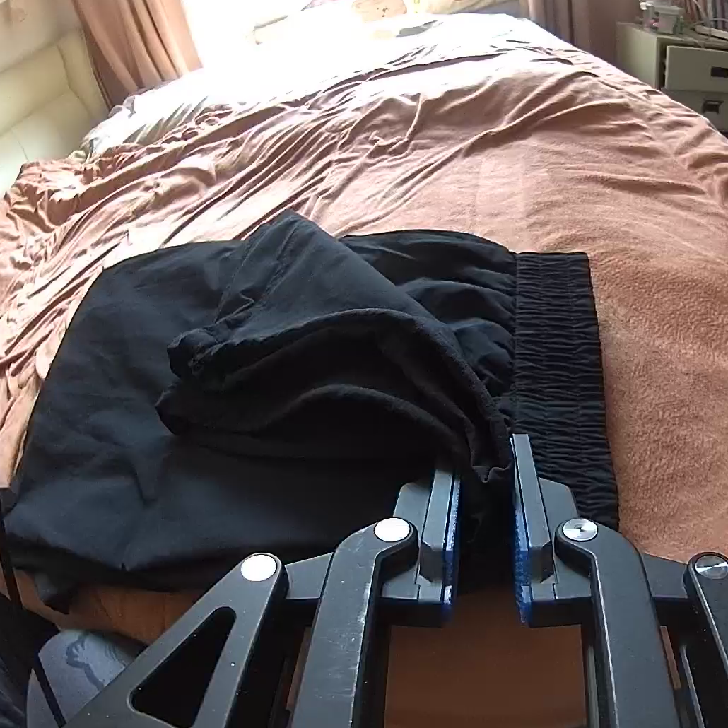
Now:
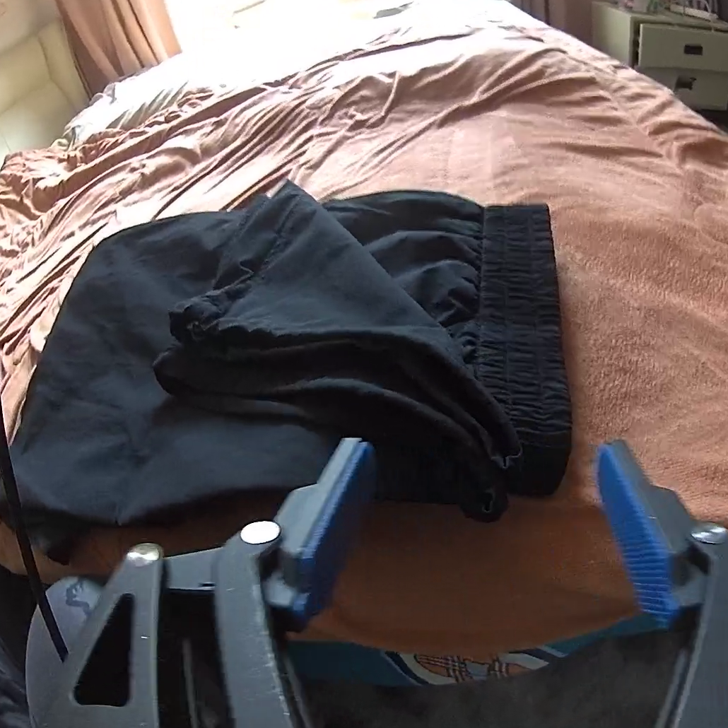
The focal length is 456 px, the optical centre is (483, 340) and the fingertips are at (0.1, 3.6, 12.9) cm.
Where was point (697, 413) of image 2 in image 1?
out of view
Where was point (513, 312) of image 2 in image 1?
[552, 385]
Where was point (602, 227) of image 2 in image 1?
[646, 276]
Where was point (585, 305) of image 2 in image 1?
[629, 370]
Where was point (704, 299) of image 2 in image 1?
out of view
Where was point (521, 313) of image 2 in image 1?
[561, 386]
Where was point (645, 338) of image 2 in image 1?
[694, 409]
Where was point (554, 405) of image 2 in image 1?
[601, 499]
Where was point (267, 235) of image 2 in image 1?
[269, 261]
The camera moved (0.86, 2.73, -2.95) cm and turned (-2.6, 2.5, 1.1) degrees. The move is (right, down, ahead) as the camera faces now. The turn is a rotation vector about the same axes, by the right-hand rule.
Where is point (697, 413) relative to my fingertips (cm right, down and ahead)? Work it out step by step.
Match in image 1: out of view, so can't triangulate
Estimated depth ≈ 24.3 cm
Right of the camera ≈ 12.5 cm
Down from the camera ≈ 4.3 cm
From the fingertips = (right, down, depth) - fingertips = (12.5, 4.3, 24.3) - (0.1, 3.6, 12.9) = (12.4, 0.7, 11.4) cm
Between the fingers? no
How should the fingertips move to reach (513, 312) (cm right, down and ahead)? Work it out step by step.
Match in image 1: (552, 385)
Lens distortion: small
Corrected for the turn = (552, 385) rotated by (2.6, -2.5, -1.1) degrees = (532, 363)
Parallax in y = 363 - 312 = 51 px
Pixels from centre = 363 - 340 = 23 px
Depth = (focal length * move down - pixels from centre * move ahead) / parallax = (456 * 2.73 - 23 * (-2.95)) / 51 = (1244.88 - (-67.85)) / 51 = 1312.73 / 51 = 25.7 cm
Right of the camera = (x - centre x) * depth / focal length = (513 - 483) * 25.7 / 456 = 1.7 cm
Down from the camera = (y - centre y) * depth / focal length = (312 - 340) * 25.7 / 456 = -1.6 cm
From the fingertips = (right, down, depth) - fingertips = (1.7, -1.6, 25.7) - (0.1, 3.6, 12.9) = (1.6, -5.2, 12.8) cm
Between the fingers? no
